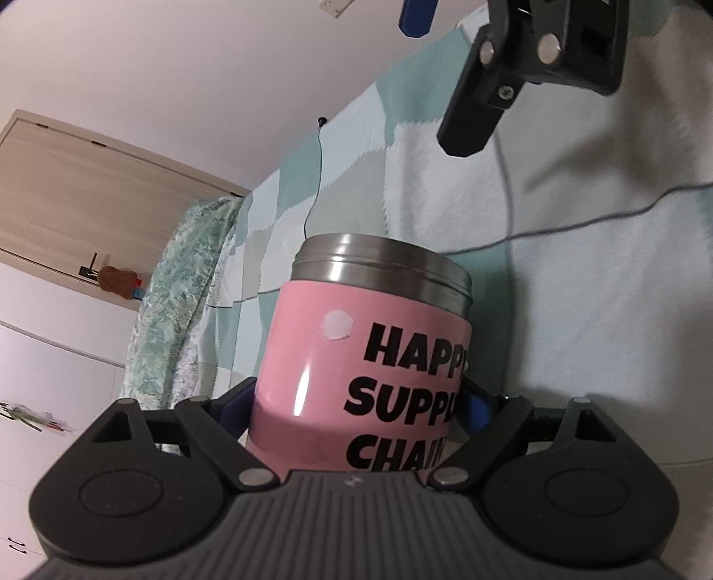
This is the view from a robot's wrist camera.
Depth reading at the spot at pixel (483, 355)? Its depth is about 5.8 inches.
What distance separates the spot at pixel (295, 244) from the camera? About 13.0 inches.
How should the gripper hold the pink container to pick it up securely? Grip it firmly but gently around its sides and keep it upright in case there is something inside.
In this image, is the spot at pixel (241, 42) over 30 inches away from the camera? Yep
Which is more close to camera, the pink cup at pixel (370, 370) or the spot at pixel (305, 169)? The nearer one is the pink cup at pixel (370, 370).
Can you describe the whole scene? The camera looks past black gripper parts at a pink cylindrical container with bold black lettering and a silver rim. Around it is a bed-like surface covered in a checked fabric of pale green, white and grey. In the tilted background are a pale wall, a wooden door and white cabinet-like panels.
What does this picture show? A robotic gripper is positioned around a pink container with a metal rim, above a patchwork-patterned bedspread in a room.
